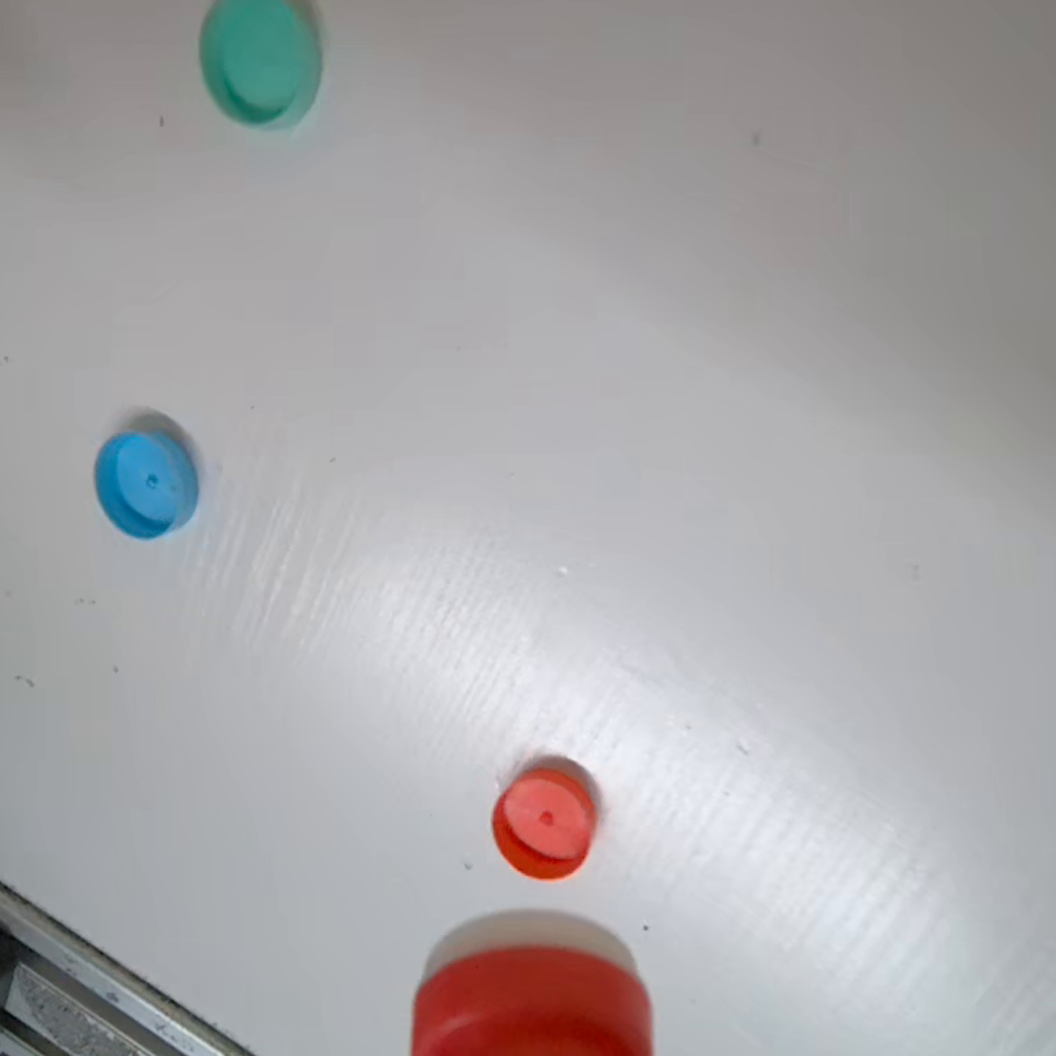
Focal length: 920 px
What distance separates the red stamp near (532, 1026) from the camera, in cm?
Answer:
9.5 cm
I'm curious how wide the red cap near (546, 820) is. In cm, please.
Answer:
2.6 cm
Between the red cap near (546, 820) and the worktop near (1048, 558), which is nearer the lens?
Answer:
the worktop
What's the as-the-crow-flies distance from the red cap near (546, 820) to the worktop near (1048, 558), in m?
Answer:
0.126 m
